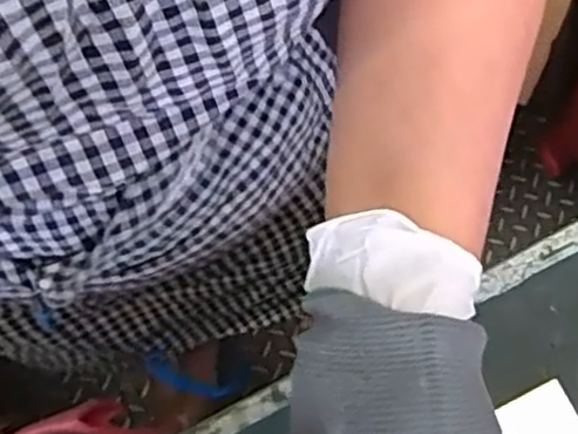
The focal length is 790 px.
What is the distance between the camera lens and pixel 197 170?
409 mm

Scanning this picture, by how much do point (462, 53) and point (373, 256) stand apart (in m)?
0.09

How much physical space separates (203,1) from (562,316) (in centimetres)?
30.7

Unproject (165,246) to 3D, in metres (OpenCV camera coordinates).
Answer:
(-0.061, 0.015, 0.436)

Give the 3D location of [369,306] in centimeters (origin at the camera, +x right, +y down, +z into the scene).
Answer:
(2.7, 2.9, 25.9)

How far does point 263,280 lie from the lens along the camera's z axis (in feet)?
2.05

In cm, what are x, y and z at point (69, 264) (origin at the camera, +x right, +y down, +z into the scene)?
(-10.4, 2.3, 42.3)

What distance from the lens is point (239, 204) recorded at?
0.44 meters

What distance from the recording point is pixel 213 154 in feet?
1.34

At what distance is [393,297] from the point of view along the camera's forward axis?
0.856ft

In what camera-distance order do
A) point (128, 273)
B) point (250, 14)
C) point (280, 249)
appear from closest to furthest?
point (250, 14) → point (128, 273) → point (280, 249)

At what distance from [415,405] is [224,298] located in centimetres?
40.8

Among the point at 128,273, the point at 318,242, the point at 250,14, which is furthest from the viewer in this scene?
the point at 128,273

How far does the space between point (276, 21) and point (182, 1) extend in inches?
1.45

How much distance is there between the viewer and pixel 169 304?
619mm

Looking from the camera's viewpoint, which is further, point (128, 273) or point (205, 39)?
point (128, 273)

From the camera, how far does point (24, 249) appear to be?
42.2 centimetres

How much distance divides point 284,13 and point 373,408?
0.13m

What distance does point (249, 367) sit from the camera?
1.26 metres

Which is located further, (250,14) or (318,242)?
(318,242)

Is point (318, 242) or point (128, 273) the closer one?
point (318, 242)

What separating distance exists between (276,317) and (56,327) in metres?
0.20

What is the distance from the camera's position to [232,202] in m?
0.44
